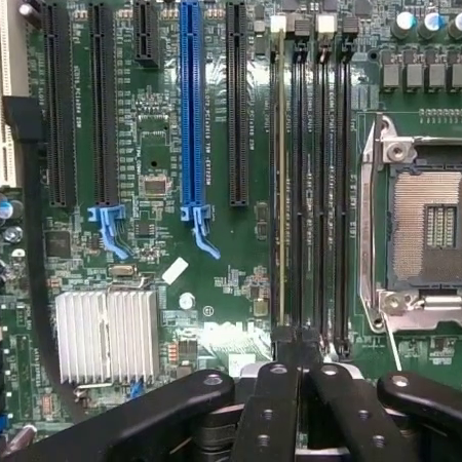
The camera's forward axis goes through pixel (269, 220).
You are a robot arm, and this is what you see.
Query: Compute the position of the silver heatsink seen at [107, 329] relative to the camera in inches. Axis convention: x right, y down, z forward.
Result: (-3.0, 2.0, 7.4)
